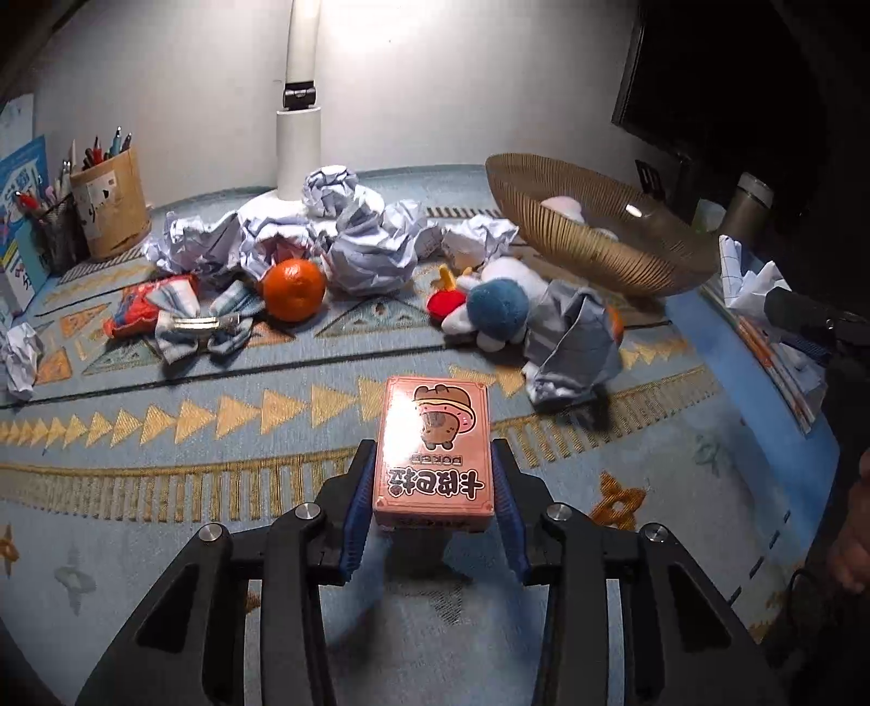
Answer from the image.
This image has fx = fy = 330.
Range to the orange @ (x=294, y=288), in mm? The range from the camera to the orange @ (x=294, y=288) is 187mm.
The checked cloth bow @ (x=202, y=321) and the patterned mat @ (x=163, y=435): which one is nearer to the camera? From the camera's viewpoint, the closer of the checked cloth bow @ (x=202, y=321) and the patterned mat @ (x=163, y=435) is the patterned mat.
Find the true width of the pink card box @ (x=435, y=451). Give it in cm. The real-world width of the pink card box @ (x=435, y=451) is close to 3.9cm.
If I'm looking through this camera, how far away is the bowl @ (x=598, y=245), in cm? In camera coordinates, the bowl @ (x=598, y=245) has a depth of 21.0cm.
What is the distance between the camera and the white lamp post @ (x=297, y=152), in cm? The z-distance from the camera to the white lamp post @ (x=297, y=152) is 26.6cm.
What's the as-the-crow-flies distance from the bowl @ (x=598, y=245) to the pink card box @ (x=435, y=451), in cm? The distance separating the bowl @ (x=598, y=245) and the pink card box @ (x=435, y=451) is roughly 19.3cm.
